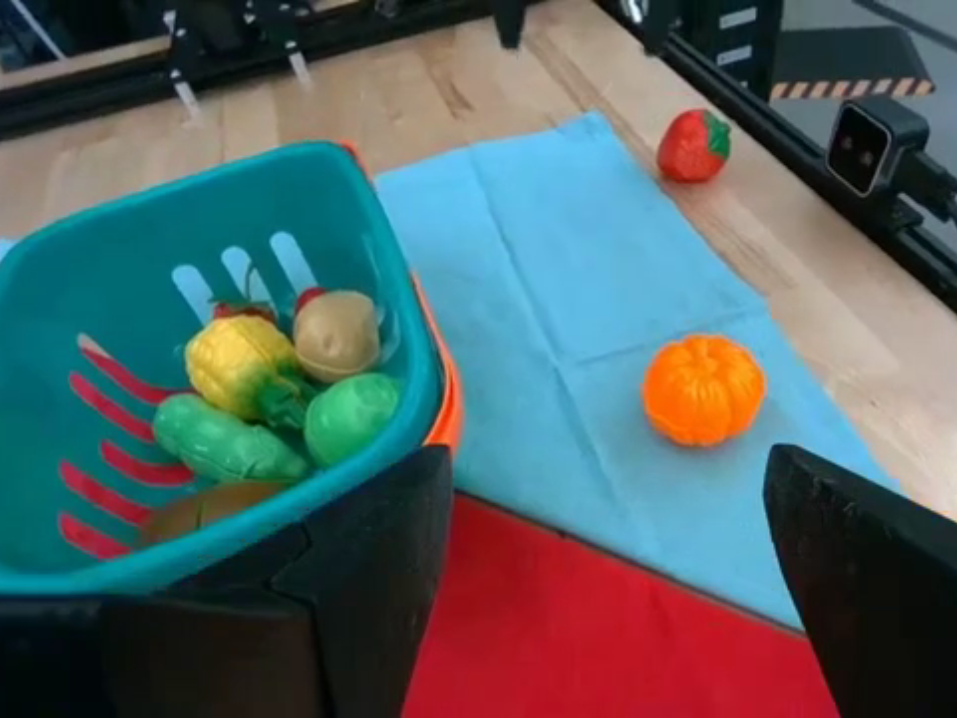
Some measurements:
Question: Which side of the gripper, right or left, faces toward the produce at <232, 449> in the camera image?
Answer: Left

Question: Of the two upright gridlines in a rule-of-thirds overlay, which one, left or right, is closer to the produce at <232, 449>?
Answer: Left

